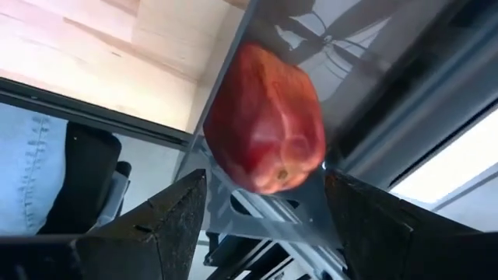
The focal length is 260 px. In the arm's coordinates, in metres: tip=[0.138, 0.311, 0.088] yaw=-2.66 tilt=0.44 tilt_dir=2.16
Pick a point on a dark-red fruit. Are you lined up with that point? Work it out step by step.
Dark-red fruit: pixel (268, 120)
Where the gripper would land: (267, 143)
Offset right in the image ≈ 0.001 m
Offset up in the image ≈ 0.008 m
Image right, in the arm's axes = (cos(yaw), sin(yaw)) = (cos(-2.66), sin(-2.66)) = (-0.886, -0.463)
Image up, in the arm's axes = (-sin(yaw), cos(yaw)) = (0.463, -0.886)
Move = offset right · image right + offset up · image up = 0.001 · (-0.886, -0.463) + 0.008 · (0.463, -0.886) = (0.003, -0.008) m
New position = tip + move = (0.138, 0.311) + (0.003, -0.008) = (0.141, 0.303) m
Distance to move = √(0.003² + (-0.008)²) = 0.009 m
Lined up (within 0.02 m)? 0.009 < 0.02, so yes
